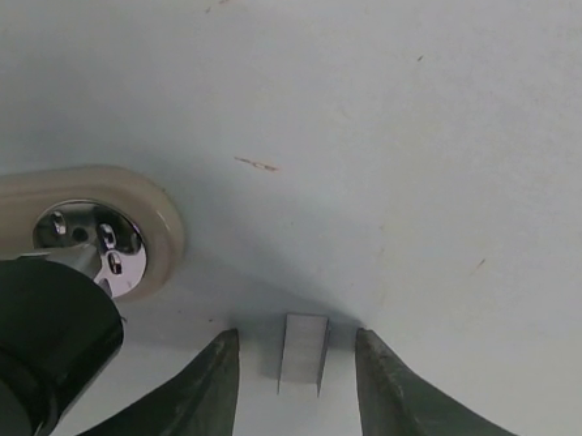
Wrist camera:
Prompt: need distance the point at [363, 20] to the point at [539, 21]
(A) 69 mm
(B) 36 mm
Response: (B)

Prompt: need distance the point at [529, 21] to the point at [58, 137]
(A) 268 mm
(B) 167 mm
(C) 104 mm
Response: (C)

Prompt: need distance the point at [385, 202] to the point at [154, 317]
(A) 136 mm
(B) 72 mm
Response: (B)

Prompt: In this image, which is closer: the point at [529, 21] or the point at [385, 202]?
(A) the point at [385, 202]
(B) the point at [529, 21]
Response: (B)

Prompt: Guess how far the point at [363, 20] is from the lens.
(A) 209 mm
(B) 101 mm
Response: (B)

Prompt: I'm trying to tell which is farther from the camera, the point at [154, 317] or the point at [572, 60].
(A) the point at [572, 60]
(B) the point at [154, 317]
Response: (B)

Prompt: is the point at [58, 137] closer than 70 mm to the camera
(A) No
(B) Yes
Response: (A)

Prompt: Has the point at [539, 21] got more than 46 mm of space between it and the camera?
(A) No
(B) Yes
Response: (B)

